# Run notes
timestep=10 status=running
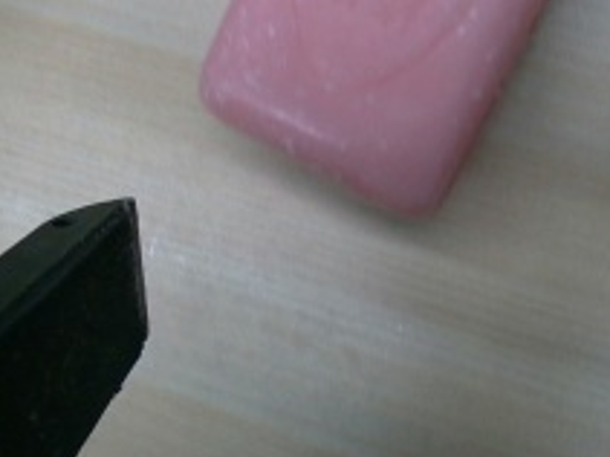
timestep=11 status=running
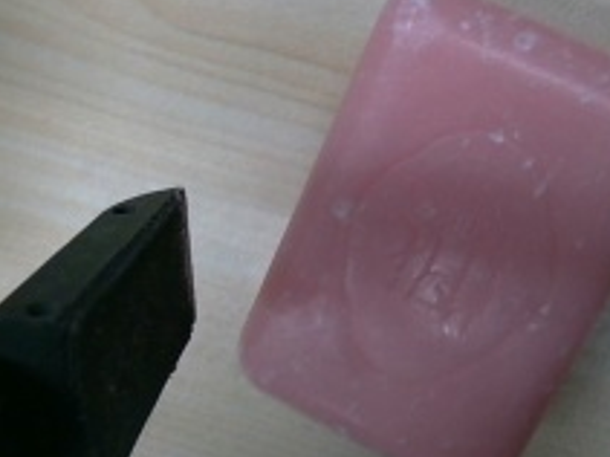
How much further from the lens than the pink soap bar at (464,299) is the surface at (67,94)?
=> Just about 4.6 centimeters.
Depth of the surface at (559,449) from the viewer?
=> Roughly 13.2 centimeters.
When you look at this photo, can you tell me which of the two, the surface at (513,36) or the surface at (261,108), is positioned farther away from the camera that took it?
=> The surface at (261,108) is further away.
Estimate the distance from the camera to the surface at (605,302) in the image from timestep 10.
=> It's about 13.6 centimeters away.
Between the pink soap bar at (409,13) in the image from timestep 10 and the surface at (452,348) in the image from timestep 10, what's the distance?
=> Approximately 7.9 centimeters.
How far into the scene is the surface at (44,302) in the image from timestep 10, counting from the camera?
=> Approximately 7.2 centimeters.
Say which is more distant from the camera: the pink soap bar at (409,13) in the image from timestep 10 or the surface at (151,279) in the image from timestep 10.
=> The surface at (151,279) in the image from timestep 10.
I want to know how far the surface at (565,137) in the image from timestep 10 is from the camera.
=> The surface at (565,137) in the image from timestep 10 sits about 13.2 centimeters away.
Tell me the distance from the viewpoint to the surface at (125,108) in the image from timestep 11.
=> About 14.3 centimeters.
